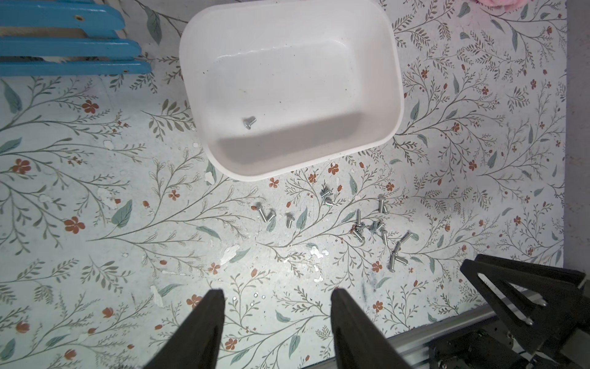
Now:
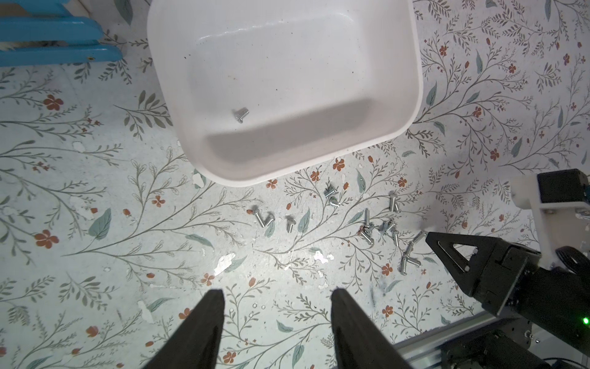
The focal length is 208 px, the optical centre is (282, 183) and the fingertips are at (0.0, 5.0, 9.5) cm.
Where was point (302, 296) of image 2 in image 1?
[299, 288]
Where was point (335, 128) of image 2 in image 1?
[330, 136]
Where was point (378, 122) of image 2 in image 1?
[367, 132]
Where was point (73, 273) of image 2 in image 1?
[95, 257]
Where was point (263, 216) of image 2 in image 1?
[266, 212]
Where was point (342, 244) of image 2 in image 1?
[336, 241]
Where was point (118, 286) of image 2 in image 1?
[134, 270]
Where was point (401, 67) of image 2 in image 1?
[386, 86]
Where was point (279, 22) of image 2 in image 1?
[284, 46]
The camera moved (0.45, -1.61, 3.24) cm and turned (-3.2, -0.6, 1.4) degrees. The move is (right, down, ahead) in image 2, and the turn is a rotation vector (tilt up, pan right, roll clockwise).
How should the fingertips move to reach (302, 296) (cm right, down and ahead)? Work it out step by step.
Same point in image 1: (299, 288)
Lens distortion: small
With the camera's turn undone = (299, 288) rotated by (3.2, 0.6, -1.4) degrees = (303, 273)
Disparity in y = 273 - 296 = -23 px
Pixels from centre = 273 - 183 = 90 px
Depth = (focal length × move down - pixels from centre × move ahead) / disparity = (208 × (-1.61) - 90 × 3.24) / (-23) = (-334.88 - 291.6) / (-23) = -626.48 / (-23) = 27.2 cm
Right of the camera ≈ 2.7 cm
Down from the camera ≈ 13.9 cm
Offset = (right, down, depth) - fingertips = (2.7, 13.9, 27.2) - (0.0, 5.0, 9.5) = (2.7, 8.9, 17.7) cm
Between the fingers? no
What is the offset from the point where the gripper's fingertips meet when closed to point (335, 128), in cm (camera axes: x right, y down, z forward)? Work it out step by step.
Same point in image 1: (330, 136)
Lens distortion: small
With the camera's turn undone = (330, 136) rotated by (3.2, 0.6, -1.4) degrees = (332, 122)
Disparity in y = 122 - 128 = -6 px, too small to triangulate
Depth ≈ 26.1 cm
Right of the camera ≈ 6.7 cm
Down from the camera ≈ -6.5 cm
Offset = (right, down, depth) - fingertips = (6.7, -6.5, 26.1) - (0.0, 5.0, 9.5) = (6.7, -11.5, 16.6) cm
Between the fingers? no
